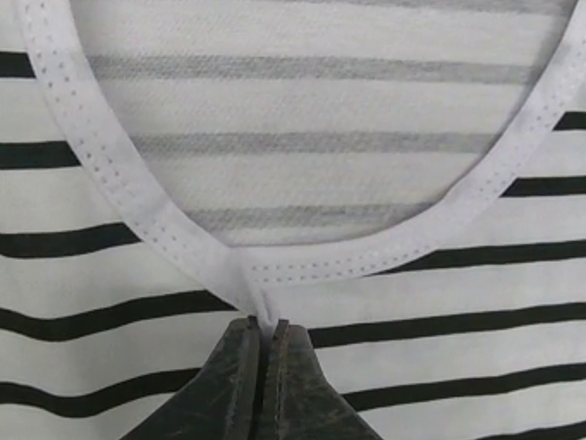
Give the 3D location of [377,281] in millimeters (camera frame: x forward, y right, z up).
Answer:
(177, 22, -16)

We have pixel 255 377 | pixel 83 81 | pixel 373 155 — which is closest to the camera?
pixel 255 377

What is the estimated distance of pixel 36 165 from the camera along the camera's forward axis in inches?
6.05

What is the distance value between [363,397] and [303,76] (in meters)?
0.085

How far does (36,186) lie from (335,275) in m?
0.075

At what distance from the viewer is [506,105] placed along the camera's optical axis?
0.181 m

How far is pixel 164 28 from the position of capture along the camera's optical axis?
6.27 inches

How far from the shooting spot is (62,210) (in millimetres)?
156

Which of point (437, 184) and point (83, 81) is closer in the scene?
point (83, 81)

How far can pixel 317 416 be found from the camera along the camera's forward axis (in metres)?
0.089

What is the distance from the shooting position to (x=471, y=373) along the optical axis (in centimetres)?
18.6

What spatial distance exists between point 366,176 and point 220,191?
0.038 m

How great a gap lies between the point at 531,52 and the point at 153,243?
0.111 metres

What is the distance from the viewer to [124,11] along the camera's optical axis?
15.7cm

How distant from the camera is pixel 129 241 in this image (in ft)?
0.525

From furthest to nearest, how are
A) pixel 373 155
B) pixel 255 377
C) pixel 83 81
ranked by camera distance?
1. pixel 373 155
2. pixel 83 81
3. pixel 255 377

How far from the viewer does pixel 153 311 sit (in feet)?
0.532

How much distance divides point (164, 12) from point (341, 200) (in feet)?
0.203

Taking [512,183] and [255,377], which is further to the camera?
[512,183]

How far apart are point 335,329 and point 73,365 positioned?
6.6cm

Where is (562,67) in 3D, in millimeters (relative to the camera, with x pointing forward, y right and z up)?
(184, 73, 41)

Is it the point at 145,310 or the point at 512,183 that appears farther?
the point at 512,183

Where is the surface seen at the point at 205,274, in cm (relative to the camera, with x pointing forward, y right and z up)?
(16.4, -2.1, -1.3)
